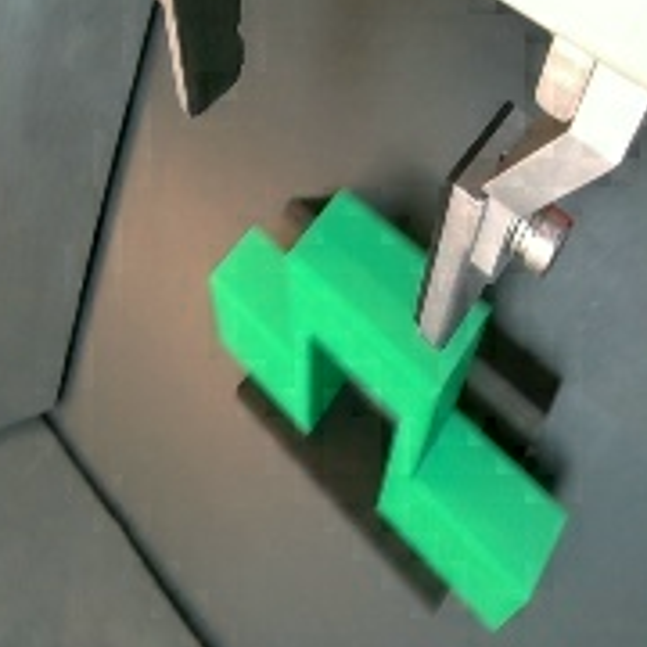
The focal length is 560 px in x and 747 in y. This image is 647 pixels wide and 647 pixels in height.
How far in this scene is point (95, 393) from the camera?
15.40 inches

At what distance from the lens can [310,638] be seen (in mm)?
325

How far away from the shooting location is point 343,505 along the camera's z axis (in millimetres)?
259

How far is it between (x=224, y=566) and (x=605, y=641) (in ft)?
0.68

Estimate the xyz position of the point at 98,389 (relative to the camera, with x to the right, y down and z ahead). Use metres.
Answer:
(-0.159, 0.035, 0.389)

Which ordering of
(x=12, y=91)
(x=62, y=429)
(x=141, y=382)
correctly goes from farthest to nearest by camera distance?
(x=62, y=429) → (x=141, y=382) → (x=12, y=91)

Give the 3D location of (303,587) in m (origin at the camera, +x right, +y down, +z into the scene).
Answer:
(-0.012, 0.113, 0.322)

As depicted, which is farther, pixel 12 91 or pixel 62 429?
pixel 62 429

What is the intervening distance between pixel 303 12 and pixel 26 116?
6.99 inches

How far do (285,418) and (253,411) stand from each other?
0.02 meters

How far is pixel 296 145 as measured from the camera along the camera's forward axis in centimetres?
29.0

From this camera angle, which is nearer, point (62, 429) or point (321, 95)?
point (321, 95)

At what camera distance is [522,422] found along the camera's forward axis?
0.674ft

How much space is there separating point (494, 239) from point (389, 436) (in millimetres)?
170

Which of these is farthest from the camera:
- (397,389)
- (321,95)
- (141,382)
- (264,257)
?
(141,382)

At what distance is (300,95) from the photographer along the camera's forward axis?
0.28 m

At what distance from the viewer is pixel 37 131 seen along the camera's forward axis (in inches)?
12.97

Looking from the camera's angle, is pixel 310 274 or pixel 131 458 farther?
pixel 131 458

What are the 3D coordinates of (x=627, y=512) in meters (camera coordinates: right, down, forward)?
(0.124, 0.058, 0.239)

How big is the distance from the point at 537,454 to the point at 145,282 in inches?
9.43

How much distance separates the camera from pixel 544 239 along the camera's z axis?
11.1 centimetres

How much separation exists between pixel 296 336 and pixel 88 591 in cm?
25.0

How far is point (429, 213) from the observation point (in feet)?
0.86
